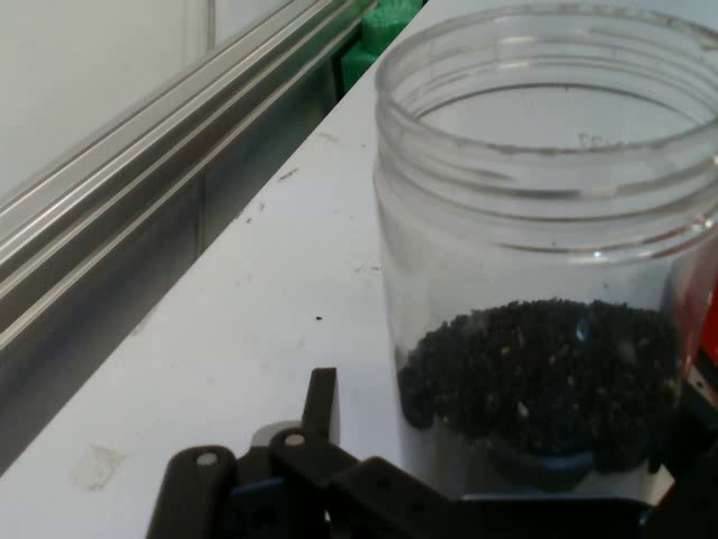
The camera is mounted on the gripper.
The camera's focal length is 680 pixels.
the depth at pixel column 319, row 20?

76.1 centimeters or so.

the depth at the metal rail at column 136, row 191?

52.5 centimeters or so.

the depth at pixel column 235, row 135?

63.9 centimeters or so.

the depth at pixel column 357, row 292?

35.2 centimeters or so.

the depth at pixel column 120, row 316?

62.2 centimeters or so.

